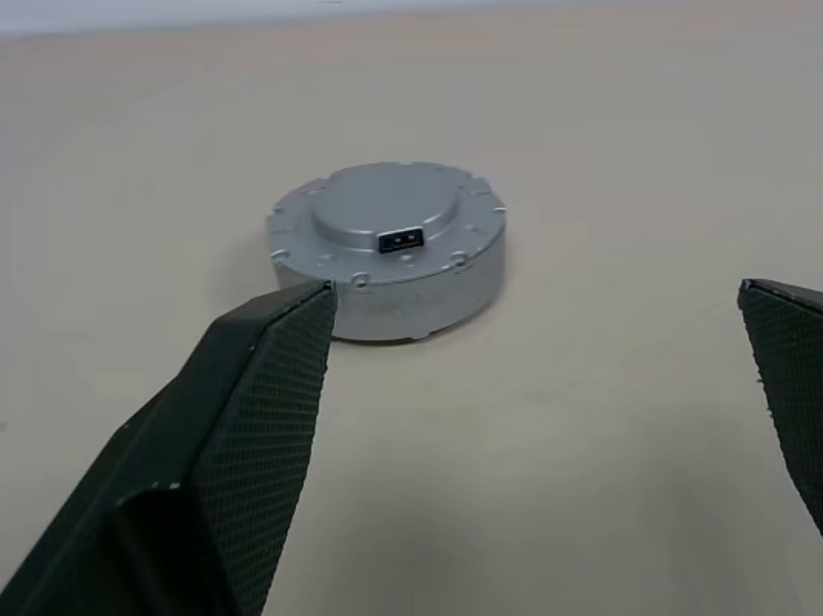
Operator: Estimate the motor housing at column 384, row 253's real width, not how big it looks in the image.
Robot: I'd say 8.1 cm.
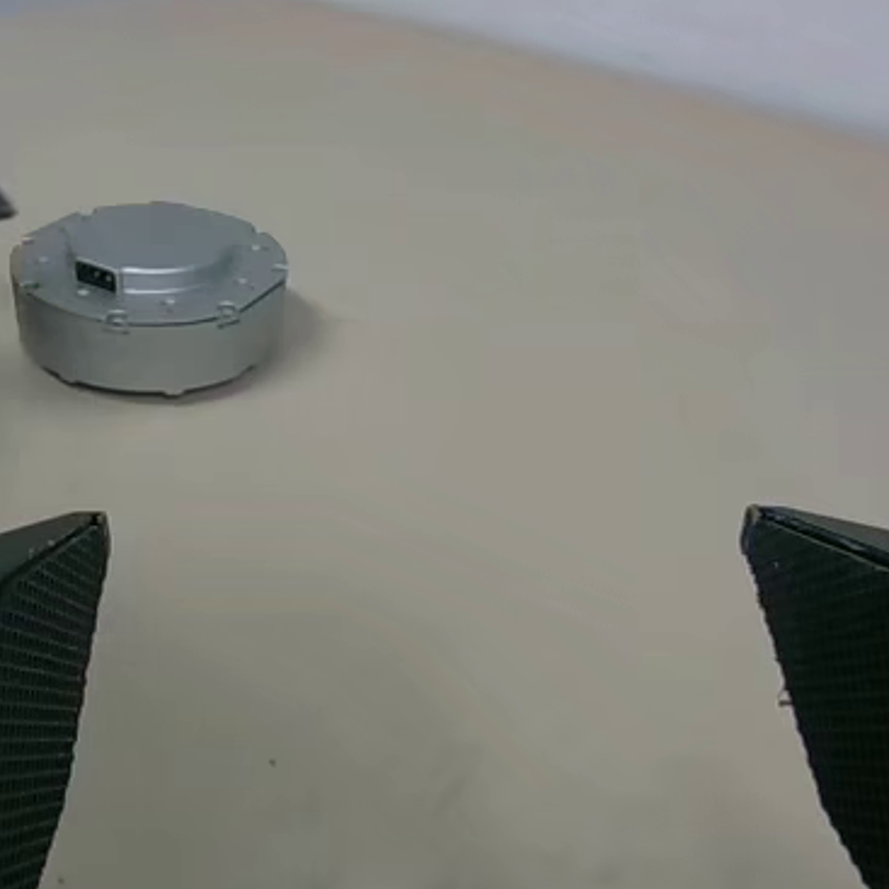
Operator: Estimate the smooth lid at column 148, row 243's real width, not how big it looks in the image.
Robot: I'd say 8.6 cm.
